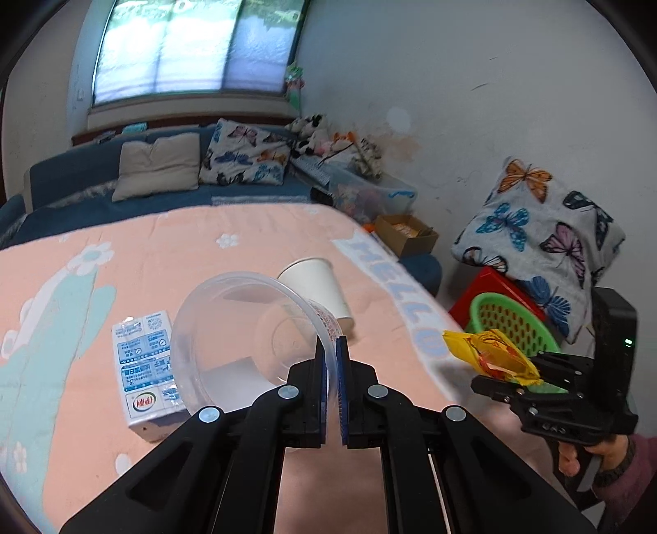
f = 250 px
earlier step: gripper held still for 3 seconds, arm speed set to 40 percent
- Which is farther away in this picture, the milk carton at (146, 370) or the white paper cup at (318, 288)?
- the white paper cup
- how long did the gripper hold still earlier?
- 3 seconds
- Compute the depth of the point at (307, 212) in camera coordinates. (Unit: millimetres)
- about 537mm
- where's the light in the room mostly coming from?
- the window at the back
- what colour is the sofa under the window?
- the sofa is blue.
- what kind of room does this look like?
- a living room
